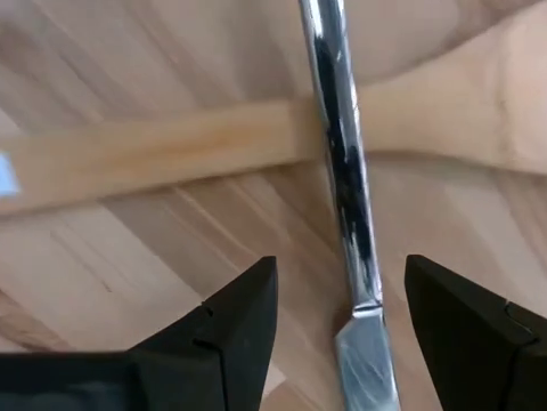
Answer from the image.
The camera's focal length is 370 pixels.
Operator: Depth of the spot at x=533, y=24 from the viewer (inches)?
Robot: Roughly 4.1 in
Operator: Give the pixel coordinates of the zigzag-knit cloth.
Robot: Not in view
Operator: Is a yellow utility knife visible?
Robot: No
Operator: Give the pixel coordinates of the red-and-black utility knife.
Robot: Not visible
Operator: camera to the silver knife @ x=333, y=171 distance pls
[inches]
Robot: Roughly 4.4 in
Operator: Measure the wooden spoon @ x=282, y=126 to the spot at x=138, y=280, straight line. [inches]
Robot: Roughly 2.7 in
